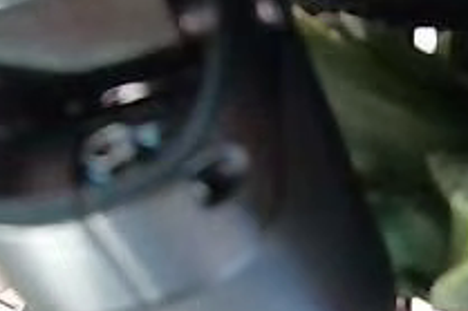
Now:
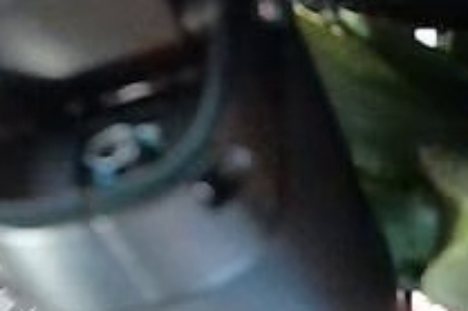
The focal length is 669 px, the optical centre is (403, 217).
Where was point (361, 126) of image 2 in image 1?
moved
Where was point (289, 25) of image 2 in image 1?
on the gripper
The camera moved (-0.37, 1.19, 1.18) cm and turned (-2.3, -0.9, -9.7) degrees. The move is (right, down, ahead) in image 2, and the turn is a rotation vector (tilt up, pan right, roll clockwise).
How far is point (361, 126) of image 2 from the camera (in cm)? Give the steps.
In image 1: it moved, so can't triangulate
Estimated depth ~ 9.1 cm
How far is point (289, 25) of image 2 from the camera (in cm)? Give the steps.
In image 1: it moves with the camera, so can't triangulate
Estimated depth ~ 6.1 cm
